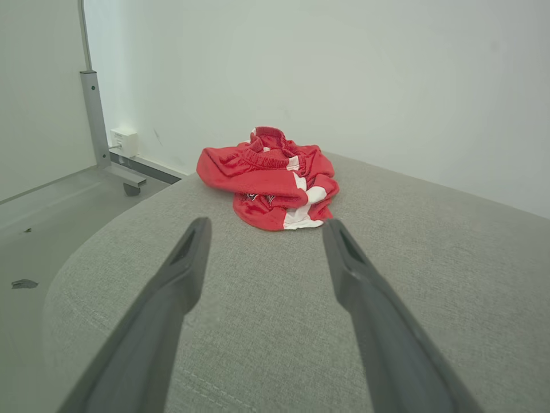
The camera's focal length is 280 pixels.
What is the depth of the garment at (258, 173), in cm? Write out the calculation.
Real size ~ 17.8 cm
Opposite edges: (203, 150), (329, 204)
Apparent size = sqrt((329 - 203)**2 + (204 - 150)**2) = 137 px
Distance from the camera = focal length * real size / apparent size = 280 * 17.8 / 137 = 36.4 cm
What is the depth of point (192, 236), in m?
0.095
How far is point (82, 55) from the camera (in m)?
0.767
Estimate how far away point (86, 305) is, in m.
0.242
